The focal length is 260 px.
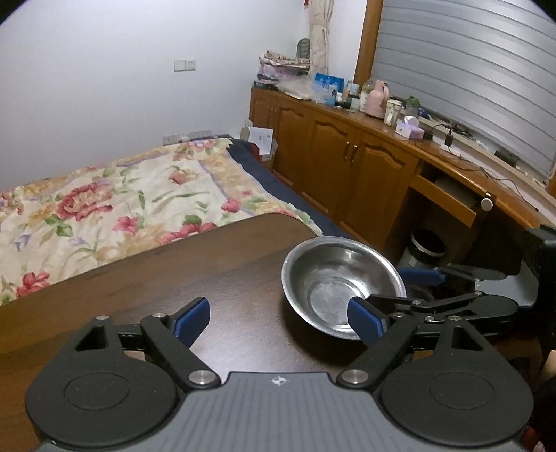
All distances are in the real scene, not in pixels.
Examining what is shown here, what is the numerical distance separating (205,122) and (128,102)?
2.233ft

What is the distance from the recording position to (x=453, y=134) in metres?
1.13

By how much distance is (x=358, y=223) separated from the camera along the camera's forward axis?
146.0 cm

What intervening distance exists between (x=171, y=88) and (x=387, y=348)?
2.10 metres

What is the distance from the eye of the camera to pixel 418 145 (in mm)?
1057

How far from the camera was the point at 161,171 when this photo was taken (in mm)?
1022

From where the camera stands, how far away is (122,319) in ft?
0.72

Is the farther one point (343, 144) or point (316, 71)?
point (316, 71)

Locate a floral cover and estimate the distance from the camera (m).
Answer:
(122,202), 0.823 m

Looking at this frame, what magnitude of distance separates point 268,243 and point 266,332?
5.14 inches

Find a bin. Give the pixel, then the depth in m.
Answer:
[427, 243], 1.351 m

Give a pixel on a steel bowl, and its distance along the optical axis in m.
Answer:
[342, 285], 0.298 m

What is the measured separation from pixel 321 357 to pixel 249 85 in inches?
87.34

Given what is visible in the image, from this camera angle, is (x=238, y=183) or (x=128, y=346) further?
(x=238, y=183)

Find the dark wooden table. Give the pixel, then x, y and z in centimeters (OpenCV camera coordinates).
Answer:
(174, 278), at (-12.1, 4.2, 27.3)

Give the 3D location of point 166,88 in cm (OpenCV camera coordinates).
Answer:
(-86.6, -114.1, 155.4)

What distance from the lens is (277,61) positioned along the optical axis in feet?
5.43

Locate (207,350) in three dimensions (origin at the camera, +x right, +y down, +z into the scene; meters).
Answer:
(-0.068, 0.100, 0.217)

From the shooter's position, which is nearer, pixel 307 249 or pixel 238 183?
pixel 307 249

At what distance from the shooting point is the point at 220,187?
969mm

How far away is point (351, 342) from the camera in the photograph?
0.24 m
